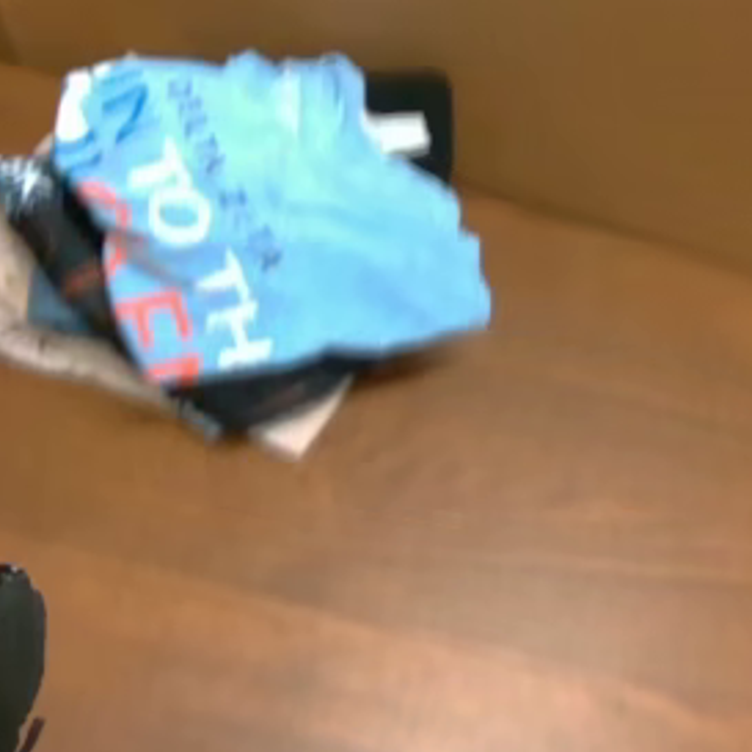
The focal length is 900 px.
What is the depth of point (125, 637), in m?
0.539
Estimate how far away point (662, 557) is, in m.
0.635
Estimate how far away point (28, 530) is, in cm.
56.2
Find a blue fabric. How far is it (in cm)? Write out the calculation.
Position in the image: (293, 254)
Endpoints: (101, 228), (434, 181)
Span in the image = sqrt((434 - 101)^2 + (228 - 181)^2) = 336 px
Actual span ≈ 21.2 cm
Depth = focal length * actual span / span in the image = 900 * 21.2 / 336 = 56.8 cm
